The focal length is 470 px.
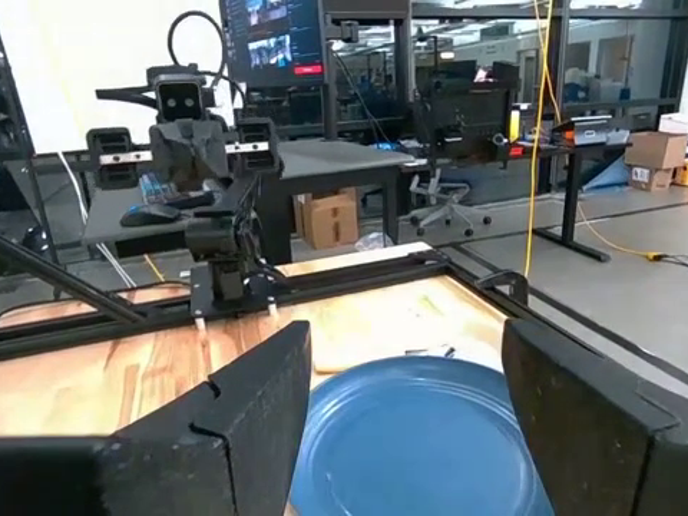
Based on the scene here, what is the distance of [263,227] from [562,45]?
4.20 m

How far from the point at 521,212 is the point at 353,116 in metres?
1.75

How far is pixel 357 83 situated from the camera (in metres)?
3.58

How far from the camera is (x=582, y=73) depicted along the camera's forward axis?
460.4 centimetres

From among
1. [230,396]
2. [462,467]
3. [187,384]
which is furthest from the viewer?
[187,384]

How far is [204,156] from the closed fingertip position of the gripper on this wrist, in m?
0.42

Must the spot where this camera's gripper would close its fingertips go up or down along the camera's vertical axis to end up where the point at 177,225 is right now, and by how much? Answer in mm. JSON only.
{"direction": "up", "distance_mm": 88}

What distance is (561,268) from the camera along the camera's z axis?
306.8cm

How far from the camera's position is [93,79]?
2.80 m

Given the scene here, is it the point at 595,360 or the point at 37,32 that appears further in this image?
the point at 37,32

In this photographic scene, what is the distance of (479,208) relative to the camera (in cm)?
412.8

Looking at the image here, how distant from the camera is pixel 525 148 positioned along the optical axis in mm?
2667

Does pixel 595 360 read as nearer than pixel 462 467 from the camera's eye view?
Yes

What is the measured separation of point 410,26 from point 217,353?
369.1cm

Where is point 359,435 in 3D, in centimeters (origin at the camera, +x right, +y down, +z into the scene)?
(1.5, 17.1, 44.7)

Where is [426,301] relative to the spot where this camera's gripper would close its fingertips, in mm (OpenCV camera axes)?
(115, 50, 618)

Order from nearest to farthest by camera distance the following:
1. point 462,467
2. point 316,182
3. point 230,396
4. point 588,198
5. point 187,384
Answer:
point 230,396, point 462,467, point 187,384, point 316,182, point 588,198

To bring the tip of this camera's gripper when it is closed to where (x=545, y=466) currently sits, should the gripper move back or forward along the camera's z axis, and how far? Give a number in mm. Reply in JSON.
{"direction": "back", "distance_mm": 25}

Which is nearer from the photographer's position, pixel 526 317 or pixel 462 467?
pixel 462 467

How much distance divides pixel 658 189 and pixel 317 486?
5700 millimetres

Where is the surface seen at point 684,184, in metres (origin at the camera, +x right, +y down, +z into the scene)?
(3.791, -0.823, 4.931)

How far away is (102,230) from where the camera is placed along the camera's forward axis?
1.01m

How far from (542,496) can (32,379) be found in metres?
0.60

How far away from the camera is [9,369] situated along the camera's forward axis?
628 mm

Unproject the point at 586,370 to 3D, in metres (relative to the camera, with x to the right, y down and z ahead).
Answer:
(0.041, 0.019, 0.075)

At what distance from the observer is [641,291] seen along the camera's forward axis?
2.67 metres

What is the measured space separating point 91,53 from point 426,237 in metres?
2.57
